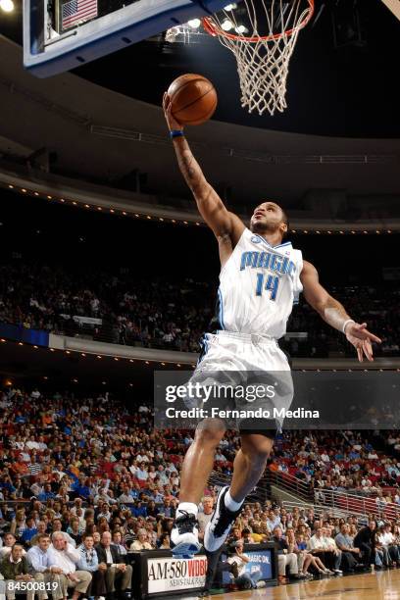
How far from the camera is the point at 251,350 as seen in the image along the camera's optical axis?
150 inches

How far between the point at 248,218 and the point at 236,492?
2185cm

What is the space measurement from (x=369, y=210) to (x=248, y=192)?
443 cm

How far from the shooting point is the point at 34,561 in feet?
29.8

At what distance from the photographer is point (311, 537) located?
13742mm

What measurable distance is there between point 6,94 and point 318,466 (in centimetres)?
1397

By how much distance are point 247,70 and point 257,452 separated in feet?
25.5

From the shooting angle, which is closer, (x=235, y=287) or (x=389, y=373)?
(x=235, y=287)

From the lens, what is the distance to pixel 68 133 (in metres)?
23.5

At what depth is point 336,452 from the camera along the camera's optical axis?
22.2 m

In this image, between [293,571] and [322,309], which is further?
[293,571]

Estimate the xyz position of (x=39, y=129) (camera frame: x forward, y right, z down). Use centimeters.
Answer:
(2306, -503, -534)

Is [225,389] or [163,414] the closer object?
[225,389]

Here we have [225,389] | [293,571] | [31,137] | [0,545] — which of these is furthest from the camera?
[31,137]

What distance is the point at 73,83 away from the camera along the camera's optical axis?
21.6m

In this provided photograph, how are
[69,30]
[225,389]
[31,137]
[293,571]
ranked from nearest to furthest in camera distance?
[225,389], [69,30], [293,571], [31,137]

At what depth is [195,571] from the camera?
1088 centimetres

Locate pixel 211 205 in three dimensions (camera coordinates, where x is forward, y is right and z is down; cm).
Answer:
(384, 6, -49)

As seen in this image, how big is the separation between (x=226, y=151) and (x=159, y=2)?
21246 mm

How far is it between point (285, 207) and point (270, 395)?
82.5 feet

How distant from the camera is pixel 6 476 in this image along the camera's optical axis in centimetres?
1316

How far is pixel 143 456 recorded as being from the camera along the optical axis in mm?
16812

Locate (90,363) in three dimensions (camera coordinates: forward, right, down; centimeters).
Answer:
(2231, -332, 192)
